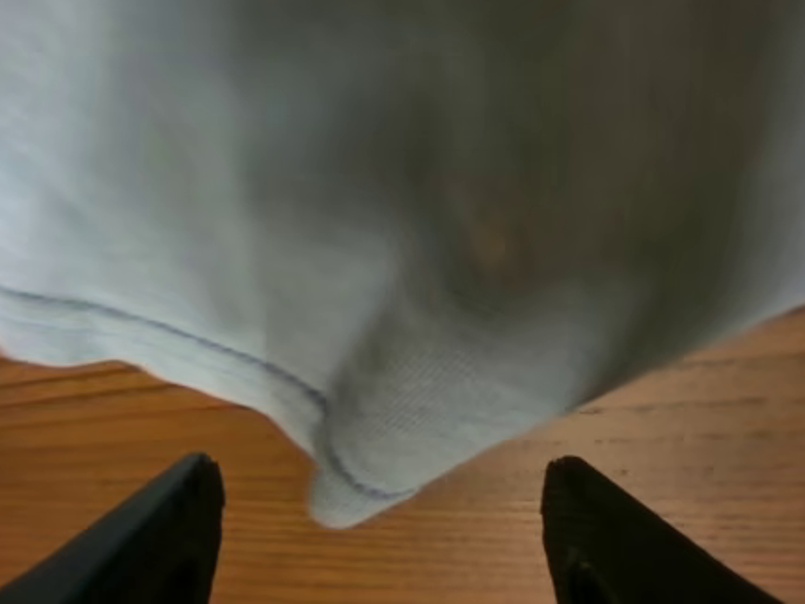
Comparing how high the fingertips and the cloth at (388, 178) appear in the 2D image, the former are lower.
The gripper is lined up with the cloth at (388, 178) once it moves 0 cm to the right and 5 cm up.
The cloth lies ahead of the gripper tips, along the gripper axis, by 1 cm.
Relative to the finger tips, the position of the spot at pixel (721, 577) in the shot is lower.
